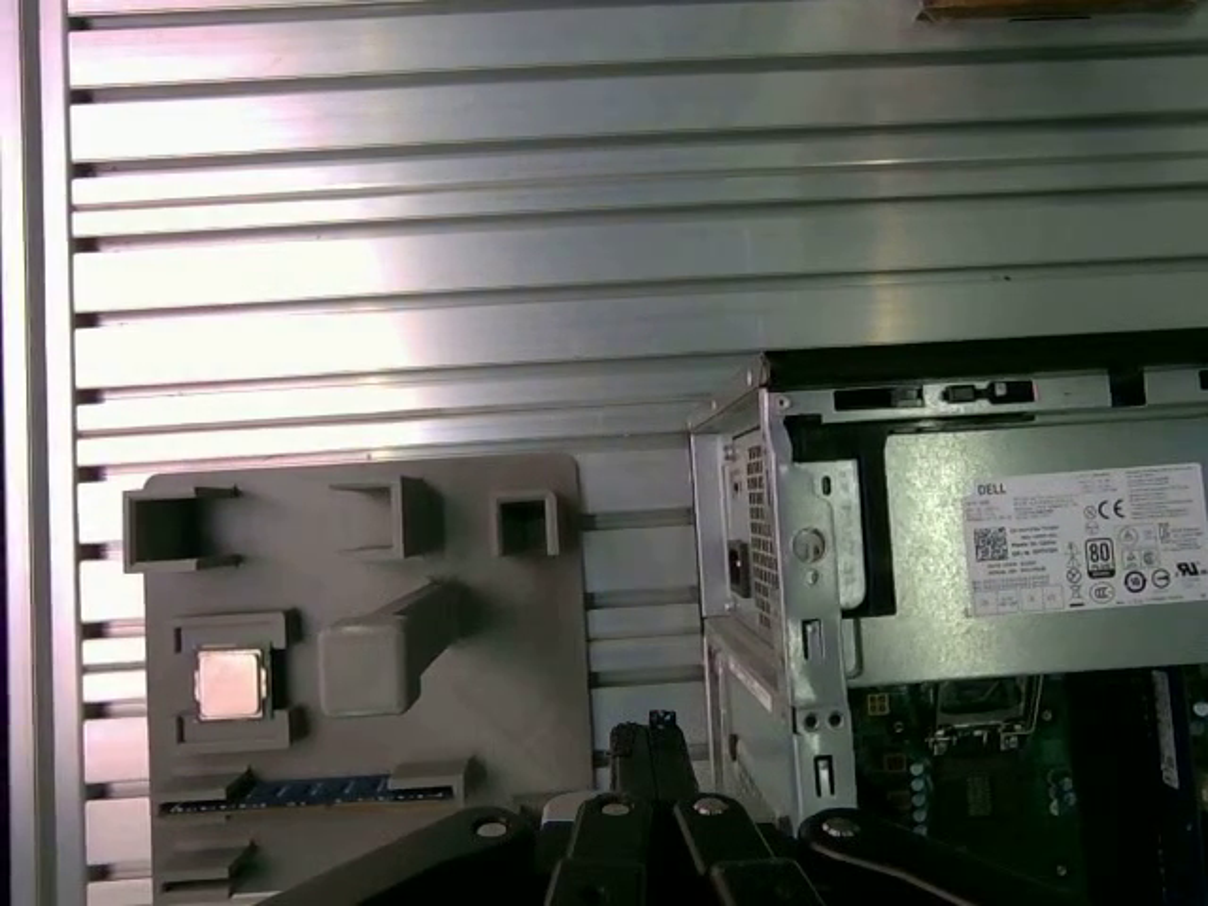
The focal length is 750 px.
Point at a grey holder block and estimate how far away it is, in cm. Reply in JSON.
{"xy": [374, 655], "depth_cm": 23.4}
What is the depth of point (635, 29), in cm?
39.9
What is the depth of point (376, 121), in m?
0.39
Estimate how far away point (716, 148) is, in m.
0.40
